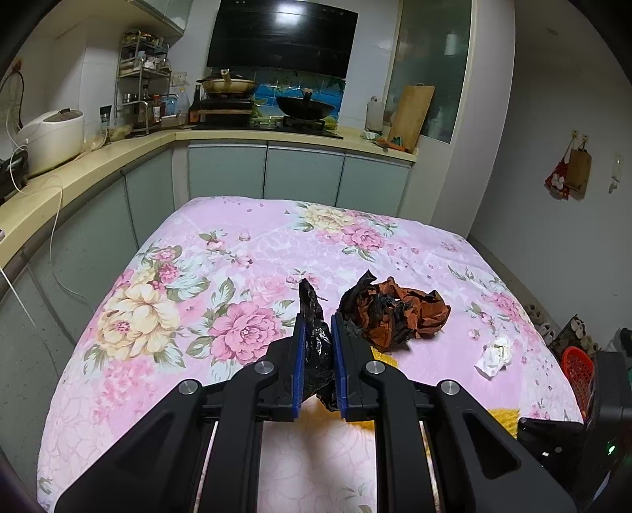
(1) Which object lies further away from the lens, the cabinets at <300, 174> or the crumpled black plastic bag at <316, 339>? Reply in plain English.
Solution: I think the cabinets.
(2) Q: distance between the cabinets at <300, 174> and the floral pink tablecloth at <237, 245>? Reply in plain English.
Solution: I get 83.6 cm.
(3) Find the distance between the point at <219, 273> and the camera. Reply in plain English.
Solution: I'd estimate 28.7 cm.
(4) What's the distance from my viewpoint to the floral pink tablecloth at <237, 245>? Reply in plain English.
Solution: The camera is 34.1 cm from the floral pink tablecloth at <237, 245>.
